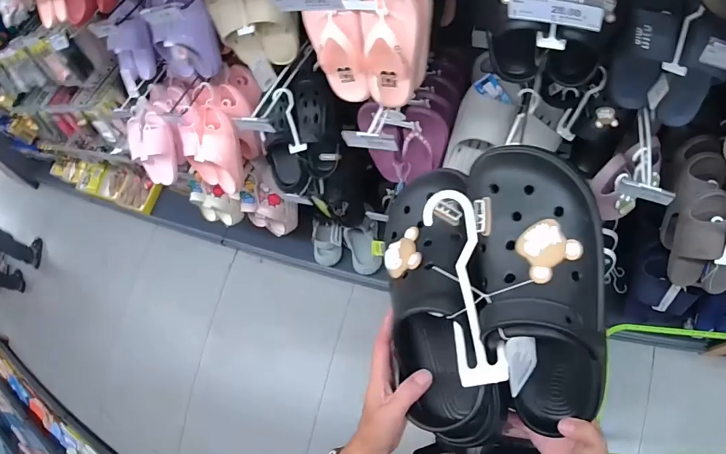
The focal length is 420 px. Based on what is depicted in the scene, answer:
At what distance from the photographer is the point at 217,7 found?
2.578ft

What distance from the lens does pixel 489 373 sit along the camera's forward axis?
311 millimetres

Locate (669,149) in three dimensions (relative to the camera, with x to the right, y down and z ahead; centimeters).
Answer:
(70.2, -19.0, 75.9)

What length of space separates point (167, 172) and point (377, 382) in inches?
40.91

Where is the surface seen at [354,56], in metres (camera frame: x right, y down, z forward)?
(-0.026, -0.286, 0.665)

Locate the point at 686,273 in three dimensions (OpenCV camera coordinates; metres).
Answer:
(0.725, 0.108, 0.727)

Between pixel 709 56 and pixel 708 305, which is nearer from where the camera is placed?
pixel 709 56

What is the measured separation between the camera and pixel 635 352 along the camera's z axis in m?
1.29

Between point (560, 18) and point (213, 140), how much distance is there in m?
0.91

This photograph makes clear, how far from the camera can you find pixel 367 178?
1.37 m

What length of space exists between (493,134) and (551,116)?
0.14 m

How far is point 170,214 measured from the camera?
1.98m

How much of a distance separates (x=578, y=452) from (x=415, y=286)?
0.784 ft

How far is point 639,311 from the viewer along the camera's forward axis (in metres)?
1.06

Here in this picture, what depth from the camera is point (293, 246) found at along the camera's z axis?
1627 millimetres

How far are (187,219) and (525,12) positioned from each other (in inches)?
74.03

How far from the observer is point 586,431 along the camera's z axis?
0.31 m

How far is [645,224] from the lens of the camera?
0.90 m

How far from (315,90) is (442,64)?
0.31 m

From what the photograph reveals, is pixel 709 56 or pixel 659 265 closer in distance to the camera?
pixel 709 56
